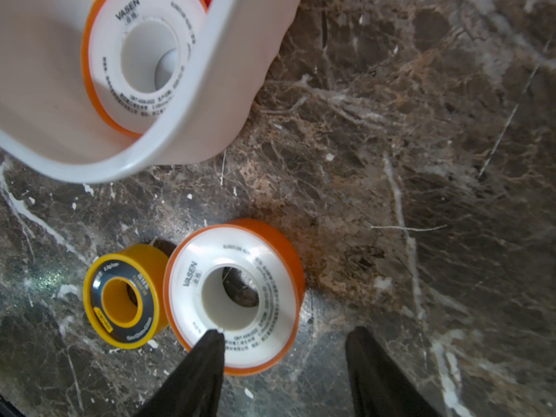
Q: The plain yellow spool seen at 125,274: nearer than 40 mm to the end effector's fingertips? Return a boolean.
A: False
